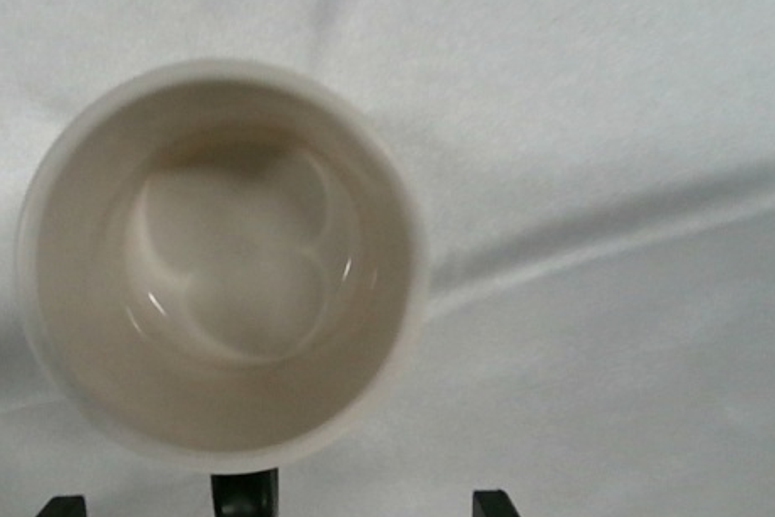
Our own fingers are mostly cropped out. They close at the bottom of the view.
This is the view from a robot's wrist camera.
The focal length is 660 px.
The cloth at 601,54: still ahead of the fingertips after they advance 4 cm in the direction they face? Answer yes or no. Yes.
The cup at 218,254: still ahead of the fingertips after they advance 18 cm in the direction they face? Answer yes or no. No.
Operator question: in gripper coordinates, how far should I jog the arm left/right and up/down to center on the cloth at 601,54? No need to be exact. You'd move 0.11 m to the right and 0.13 m up.
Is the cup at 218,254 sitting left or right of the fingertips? Hmm, left.
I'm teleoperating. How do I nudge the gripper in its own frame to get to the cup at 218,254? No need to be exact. Measured from the fingertips in the gripper frame, the cup at 218,254 lies 0.03 m to the left, 0.06 m up and 0.07 m forward.
